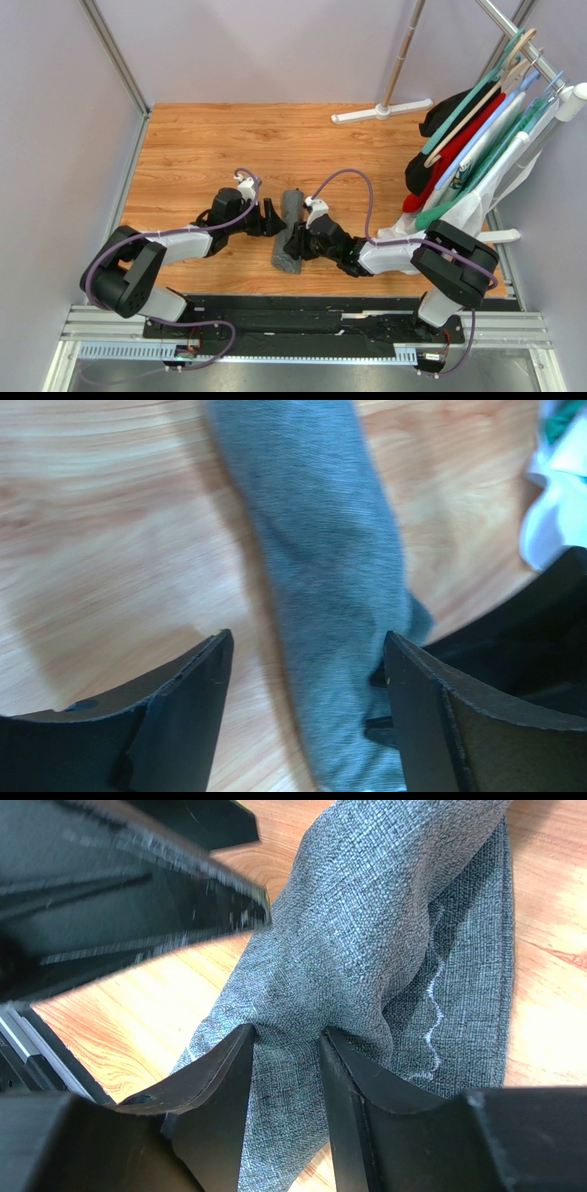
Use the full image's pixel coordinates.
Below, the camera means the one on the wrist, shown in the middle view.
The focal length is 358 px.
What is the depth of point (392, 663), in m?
0.135
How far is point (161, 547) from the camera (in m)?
0.154
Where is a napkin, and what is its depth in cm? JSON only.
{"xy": [324, 561], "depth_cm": 17.8}
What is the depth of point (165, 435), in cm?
15.5
